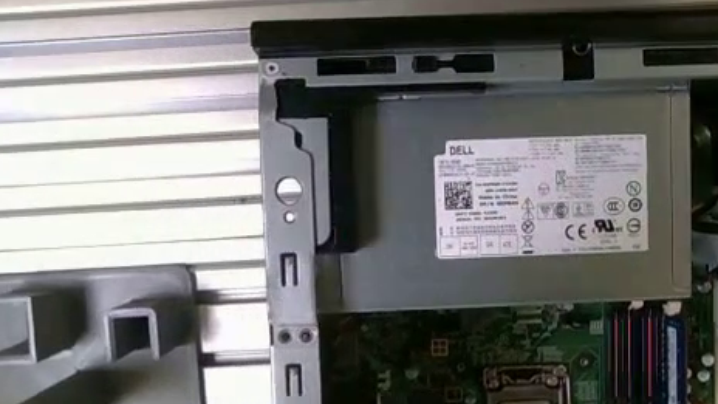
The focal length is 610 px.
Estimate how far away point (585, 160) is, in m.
0.222
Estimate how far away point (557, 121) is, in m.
0.221
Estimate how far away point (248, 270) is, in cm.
37.7
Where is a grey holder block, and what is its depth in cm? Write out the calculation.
Position in the image: (51, 316)
Edge pixels: (28, 291), (34, 362)
Size in the image = √((34 - 28)² + (362 - 291)²) = 71 px
Real size ≈ 4.0 cm
Distance = focal length · real size / size in the image = 610 · 4.0 / 71 = 34.4 cm
